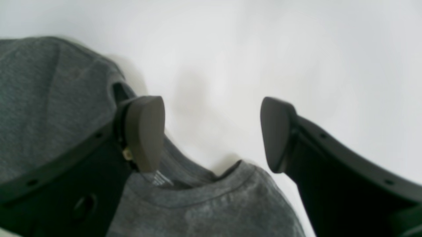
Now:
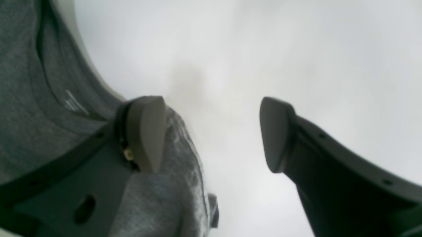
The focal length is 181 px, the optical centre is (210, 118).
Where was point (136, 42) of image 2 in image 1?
[168, 86]
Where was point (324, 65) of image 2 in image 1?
[353, 101]
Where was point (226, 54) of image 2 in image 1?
[254, 94]
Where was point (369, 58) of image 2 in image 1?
[399, 92]
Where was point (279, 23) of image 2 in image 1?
[304, 62]
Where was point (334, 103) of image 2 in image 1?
[367, 139]
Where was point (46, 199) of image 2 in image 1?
on the gripper
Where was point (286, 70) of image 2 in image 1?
[314, 108]
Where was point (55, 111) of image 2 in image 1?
hidden
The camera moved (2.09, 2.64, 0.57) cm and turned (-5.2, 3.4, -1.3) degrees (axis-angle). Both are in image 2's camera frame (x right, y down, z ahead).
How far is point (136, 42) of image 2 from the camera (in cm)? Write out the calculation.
In image 1: (168, 86)
Lens distortion: small
Corrected for the turn = (168, 86) rotated by (5.2, -3.4, 1.3) degrees = (156, 67)
Shift in y = 67 - 42 = 25 px
Pixels from centre = 67 - 118 = -51 px
Depth = (focal length × move down - pixels from centre × move ahead) / shift = (181 × 2.64 - (-51) × 0.57) / 25 = (477.84 - (-29.07)) / 25 = 506.91 / 25 = 20.3 cm
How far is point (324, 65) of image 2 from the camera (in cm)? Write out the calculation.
In image 1: (353, 101)
Lens distortion: small
Corrected for the turn = (353, 101) rotated by (5.2, -3.4, 1.3) degrees = (338, 88)
Shift in y = 88 - 65 = 23 px
Pixels from centre = 88 - 118 = -30 px
Depth = (focal length × move down - pixels from centre × move ahead) / shift = (181 × 2.64 - (-30) × 0.57) / 23 = (477.84 - (-17.1)) / 23 = 494.94 / 23 = 21.5 cm
